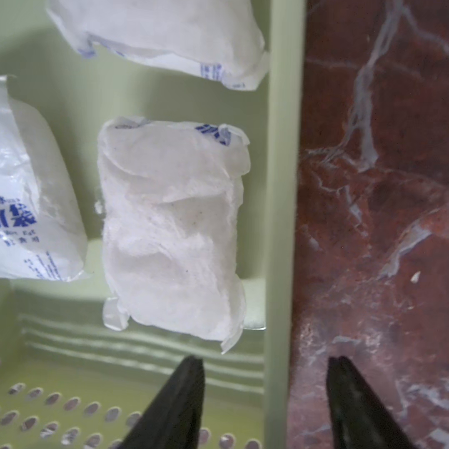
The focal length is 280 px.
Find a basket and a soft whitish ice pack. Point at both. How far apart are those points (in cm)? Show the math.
Basket: at (5, 372), depth ≈ 18.5 cm
Soft whitish ice pack: at (171, 168), depth ≈ 11.0 cm
Offset across the image ≈ 17.8 cm
Depth offset = 18.5 − 11.0 = 7.5 cm
Straight-line distance = √(offset across the image² + depth offset²) = √(17.8² + 7.5²) = 19.3 cm
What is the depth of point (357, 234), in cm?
13.8
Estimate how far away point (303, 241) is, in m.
0.145
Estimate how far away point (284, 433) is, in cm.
7.2
